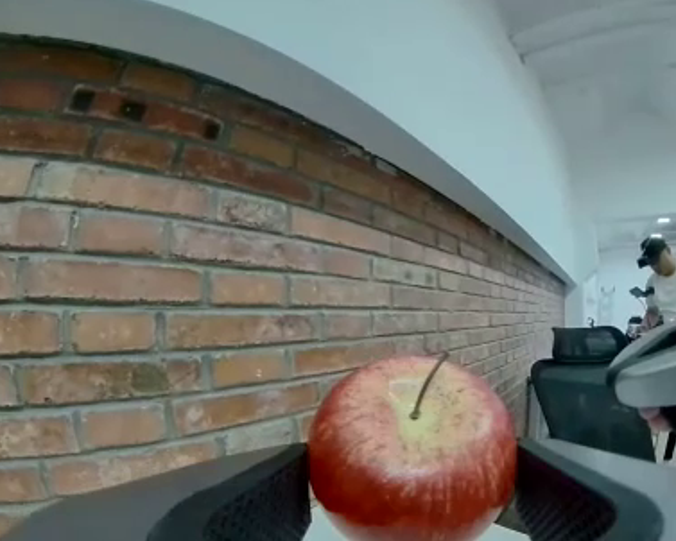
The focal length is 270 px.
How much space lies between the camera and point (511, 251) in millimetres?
1124

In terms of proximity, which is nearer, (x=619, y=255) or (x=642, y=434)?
(x=642, y=434)

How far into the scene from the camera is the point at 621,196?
6.522 ft

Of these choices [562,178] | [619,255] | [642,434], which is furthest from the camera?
[619,255]

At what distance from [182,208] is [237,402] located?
0.275 m

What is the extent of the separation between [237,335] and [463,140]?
63.0cm

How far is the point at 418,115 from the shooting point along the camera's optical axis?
1.576 feet

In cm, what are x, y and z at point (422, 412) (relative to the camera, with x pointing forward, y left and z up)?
(6.6, -2.2, -4.0)

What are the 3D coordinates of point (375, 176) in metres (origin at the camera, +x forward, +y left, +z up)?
(0.595, -0.076, 0.209)

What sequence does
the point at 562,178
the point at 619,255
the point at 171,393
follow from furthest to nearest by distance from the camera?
the point at 619,255, the point at 562,178, the point at 171,393

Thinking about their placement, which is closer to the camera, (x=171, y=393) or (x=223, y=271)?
(x=171, y=393)

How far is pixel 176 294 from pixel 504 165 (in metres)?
0.945

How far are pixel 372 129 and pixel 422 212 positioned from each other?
0.951 ft

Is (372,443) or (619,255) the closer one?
(372,443)

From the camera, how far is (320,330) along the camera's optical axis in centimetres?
46.9

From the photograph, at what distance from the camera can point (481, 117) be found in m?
0.694

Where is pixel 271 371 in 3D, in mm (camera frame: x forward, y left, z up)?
(406, 107, -151)

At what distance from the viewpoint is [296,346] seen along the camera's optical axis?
43.8 centimetres

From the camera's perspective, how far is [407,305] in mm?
614

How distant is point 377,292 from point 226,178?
13.49 inches

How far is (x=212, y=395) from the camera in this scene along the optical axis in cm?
35.1

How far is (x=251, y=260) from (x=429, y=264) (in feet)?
1.486

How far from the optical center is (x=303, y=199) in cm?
48.4
